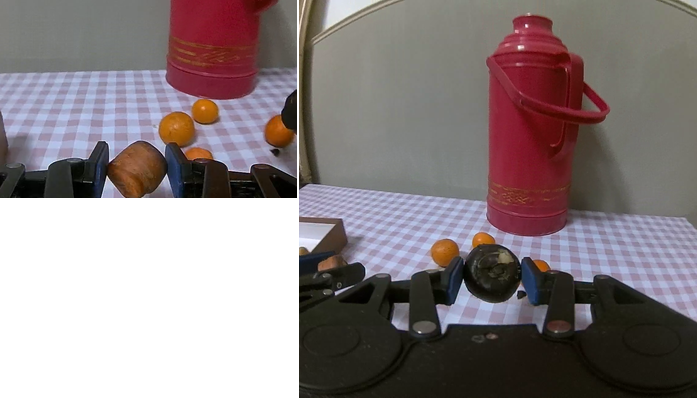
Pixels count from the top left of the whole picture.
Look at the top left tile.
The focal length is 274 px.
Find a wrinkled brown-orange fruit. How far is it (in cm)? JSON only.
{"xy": [137, 174], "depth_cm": 12.6}
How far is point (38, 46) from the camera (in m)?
0.507
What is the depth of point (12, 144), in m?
0.281
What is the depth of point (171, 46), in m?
0.418
